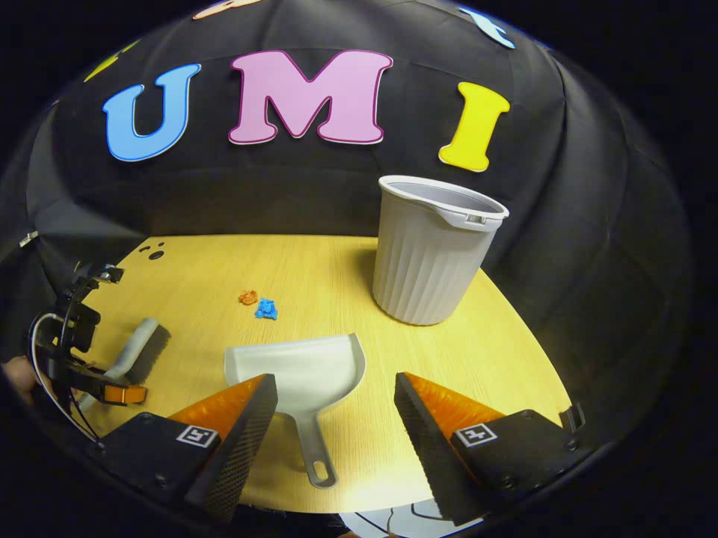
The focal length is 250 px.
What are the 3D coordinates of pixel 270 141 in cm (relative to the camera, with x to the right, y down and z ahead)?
(-19.9, -34.4, 46.2)

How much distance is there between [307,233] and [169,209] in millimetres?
436

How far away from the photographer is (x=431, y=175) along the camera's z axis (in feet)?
1.907

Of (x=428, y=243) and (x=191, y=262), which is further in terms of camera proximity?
(x=191, y=262)

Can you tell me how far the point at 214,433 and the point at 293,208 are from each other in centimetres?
61.6

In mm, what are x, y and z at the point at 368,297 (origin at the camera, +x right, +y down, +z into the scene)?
(20, 67, 493)

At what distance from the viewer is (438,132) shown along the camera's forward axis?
0.492 metres

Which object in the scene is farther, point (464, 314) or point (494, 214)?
point (464, 314)

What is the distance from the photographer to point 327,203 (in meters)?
0.610

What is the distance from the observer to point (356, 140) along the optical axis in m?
0.492

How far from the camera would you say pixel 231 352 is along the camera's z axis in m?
0.310

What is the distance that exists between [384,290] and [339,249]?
0.857 ft

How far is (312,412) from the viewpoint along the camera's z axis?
25.0 cm

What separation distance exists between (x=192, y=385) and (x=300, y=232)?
20.71 inches

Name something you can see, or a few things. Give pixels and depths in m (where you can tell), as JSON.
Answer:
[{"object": "dustpan", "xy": [304, 370], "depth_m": 0.316}, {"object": "broom", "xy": [136, 350]}]

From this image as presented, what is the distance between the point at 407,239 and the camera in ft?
1.100

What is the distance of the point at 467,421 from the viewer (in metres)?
0.078

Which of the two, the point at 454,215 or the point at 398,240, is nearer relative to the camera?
the point at 454,215
